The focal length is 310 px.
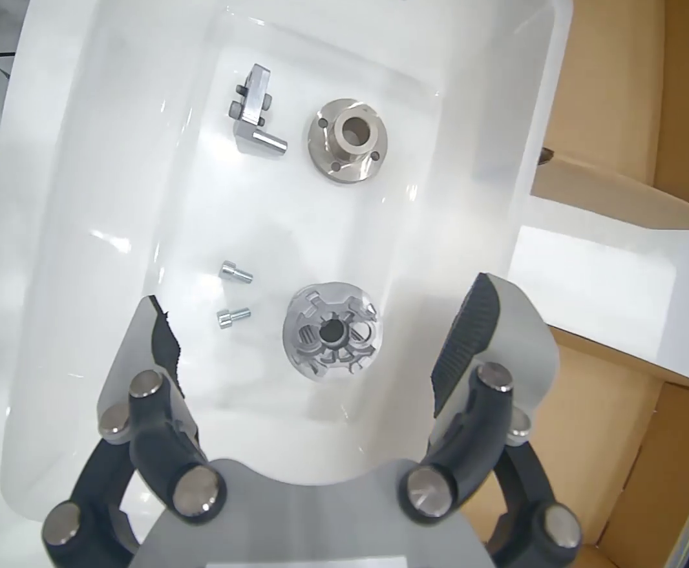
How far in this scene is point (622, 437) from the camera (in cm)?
31.7

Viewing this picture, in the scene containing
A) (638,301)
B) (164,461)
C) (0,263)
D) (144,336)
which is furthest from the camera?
(638,301)

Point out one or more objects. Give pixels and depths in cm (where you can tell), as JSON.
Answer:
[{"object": "flanged hub", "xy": [348, 140], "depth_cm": 20.3}, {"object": "bracket", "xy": [253, 113], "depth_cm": 18.3}, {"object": "clear bin", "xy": [523, 85]}]

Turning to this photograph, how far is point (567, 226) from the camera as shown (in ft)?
0.893

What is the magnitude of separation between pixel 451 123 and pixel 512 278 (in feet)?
0.452

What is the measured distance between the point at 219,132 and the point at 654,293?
1.420ft

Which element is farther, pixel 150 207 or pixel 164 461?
pixel 150 207

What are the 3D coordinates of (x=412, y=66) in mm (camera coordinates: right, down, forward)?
(50, -159, 215)

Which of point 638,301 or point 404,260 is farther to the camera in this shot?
point 638,301

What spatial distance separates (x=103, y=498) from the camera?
0.068 m

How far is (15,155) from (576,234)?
42.7 cm

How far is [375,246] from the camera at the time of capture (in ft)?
0.769

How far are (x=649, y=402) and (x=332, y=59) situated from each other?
44.3cm

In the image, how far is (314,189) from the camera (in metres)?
0.217

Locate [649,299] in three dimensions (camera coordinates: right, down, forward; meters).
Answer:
(0.310, 0.017, 0.313)

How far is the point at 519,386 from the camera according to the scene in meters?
0.085

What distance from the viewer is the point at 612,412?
30.9 centimetres

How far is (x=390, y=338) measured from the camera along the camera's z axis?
0.819 ft
